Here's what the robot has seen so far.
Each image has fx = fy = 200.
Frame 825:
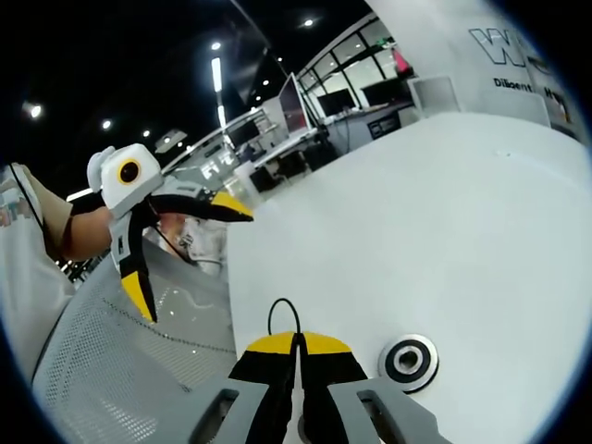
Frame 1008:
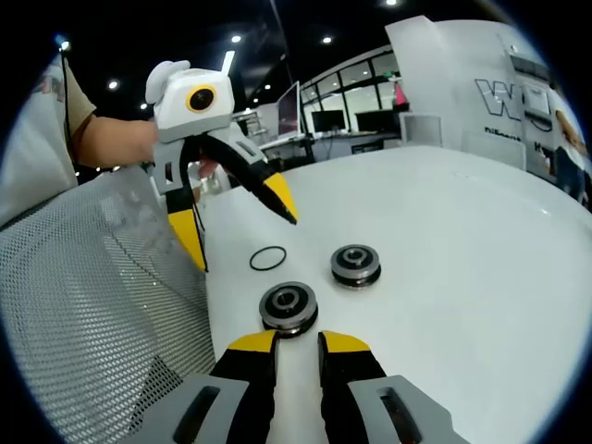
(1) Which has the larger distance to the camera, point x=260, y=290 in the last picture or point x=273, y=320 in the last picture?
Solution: point x=260, y=290 in the last picture
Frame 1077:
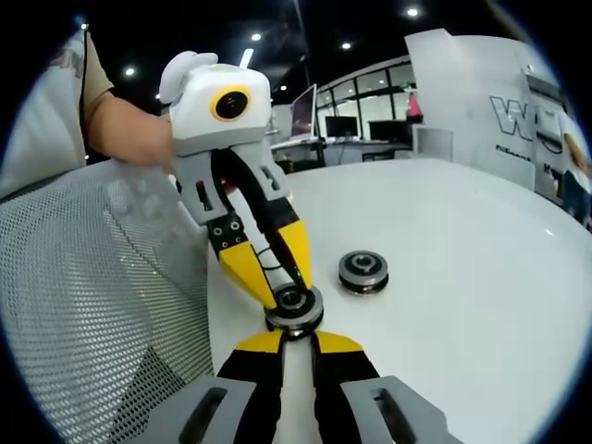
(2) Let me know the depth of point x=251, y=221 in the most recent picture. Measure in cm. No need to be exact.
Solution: 31
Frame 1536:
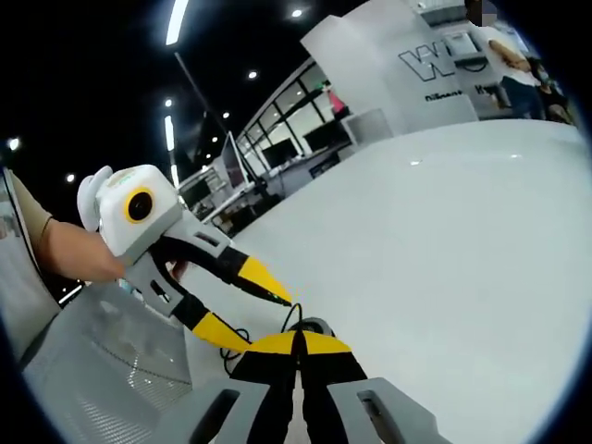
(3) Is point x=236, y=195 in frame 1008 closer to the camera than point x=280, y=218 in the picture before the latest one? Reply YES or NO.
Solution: NO.
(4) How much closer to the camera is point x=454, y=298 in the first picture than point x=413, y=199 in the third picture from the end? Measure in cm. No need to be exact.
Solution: 16
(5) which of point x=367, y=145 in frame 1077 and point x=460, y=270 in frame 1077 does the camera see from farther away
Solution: point x=367, y=145 in frame 1077
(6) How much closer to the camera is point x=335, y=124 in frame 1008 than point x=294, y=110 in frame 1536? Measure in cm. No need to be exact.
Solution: 76
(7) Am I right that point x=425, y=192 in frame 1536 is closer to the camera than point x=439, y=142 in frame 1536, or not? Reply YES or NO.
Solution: YES.
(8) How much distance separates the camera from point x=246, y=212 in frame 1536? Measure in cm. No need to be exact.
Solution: 300
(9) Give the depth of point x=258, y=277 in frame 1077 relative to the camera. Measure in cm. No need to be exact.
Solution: 12
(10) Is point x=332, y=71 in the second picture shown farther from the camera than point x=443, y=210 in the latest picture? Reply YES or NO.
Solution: YES.
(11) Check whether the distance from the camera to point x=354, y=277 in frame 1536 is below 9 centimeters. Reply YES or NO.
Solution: NO.
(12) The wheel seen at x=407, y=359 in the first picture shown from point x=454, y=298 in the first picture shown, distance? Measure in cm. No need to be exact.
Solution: 7
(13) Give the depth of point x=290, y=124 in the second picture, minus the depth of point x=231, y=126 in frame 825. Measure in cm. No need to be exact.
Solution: -252
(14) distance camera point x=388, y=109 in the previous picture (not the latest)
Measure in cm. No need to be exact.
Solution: 254
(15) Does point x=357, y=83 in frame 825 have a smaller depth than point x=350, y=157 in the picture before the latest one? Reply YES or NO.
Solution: NO.
